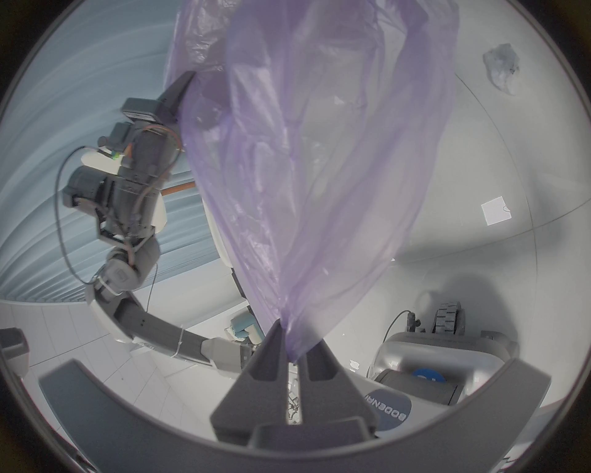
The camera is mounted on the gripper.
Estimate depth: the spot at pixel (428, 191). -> approximately 33.5 cm
